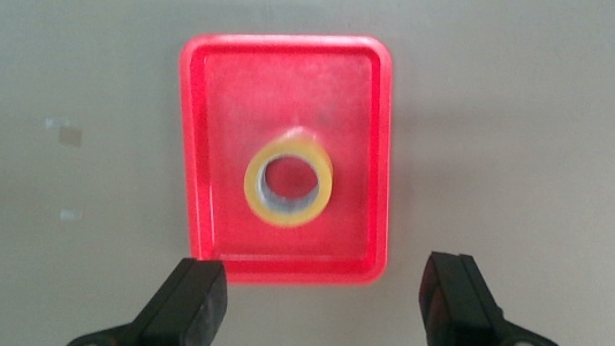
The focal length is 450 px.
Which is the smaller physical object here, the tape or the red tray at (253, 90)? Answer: The tape
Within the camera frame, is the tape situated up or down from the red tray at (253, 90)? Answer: Down
